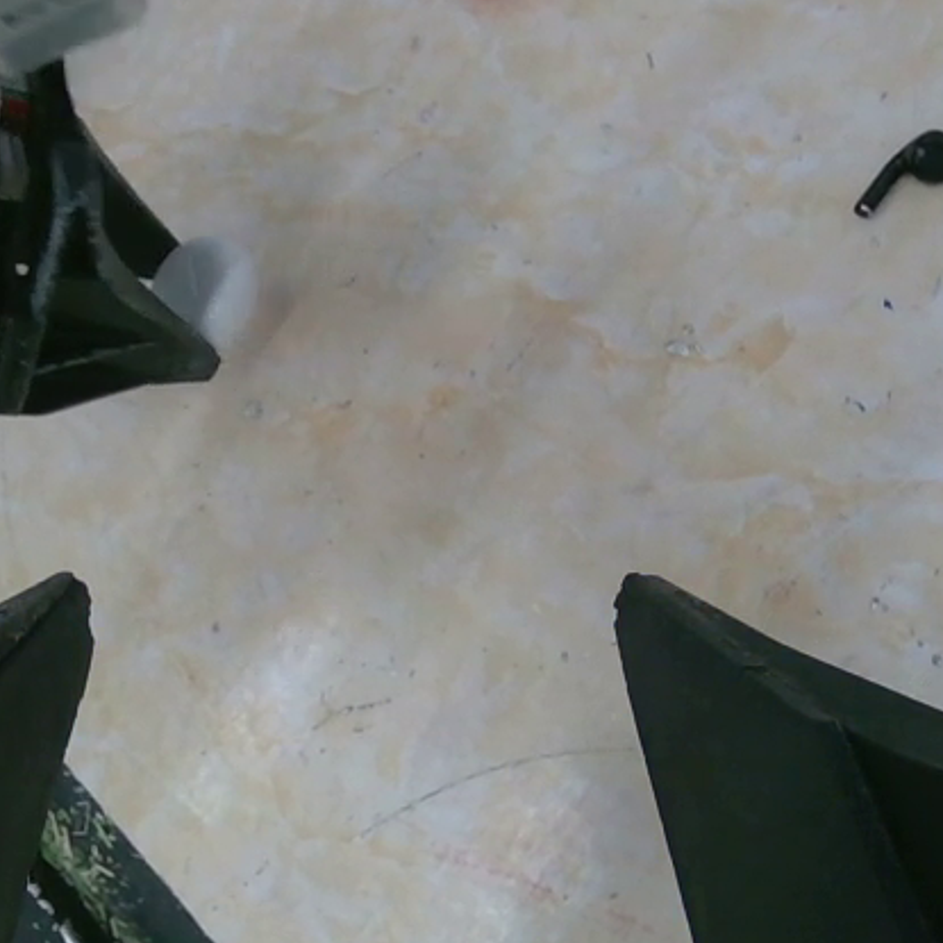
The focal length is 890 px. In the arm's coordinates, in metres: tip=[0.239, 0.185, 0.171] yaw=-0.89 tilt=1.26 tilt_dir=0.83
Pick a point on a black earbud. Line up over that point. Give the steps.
Black earbud: pixel (930, 157)
Where the gripper would land: (572, 693)
Gap right in the picture ≈ 0.128 m
Gap up in the picture ≈ 0.156 m
Picture right, in the arm's axes = (cos(yaw), sin(yaw)) = (cos(-0.89), sin(-0.89)) = (0.629, -0.777)
Picture up, in the arm's axes = (-sin(yaw), cos(yaw)) = (0.777, 0.629)
Move = gap right * picture right + gap up * picture up = 0.128 * (0.629, -0.777) + 0.156 * (0.777, 0.629) = (0.202, -0.001) m
Goal = tip + move = (0.239, 0.185) + (0.202, -0.001) = (0.441, 0.184) m
Length of the move = sqrt(0.202^2 + (-0.001)^2) = 0.202 m
Lined up already (within 0.02 m)? 0.202 >= 0.02, so no
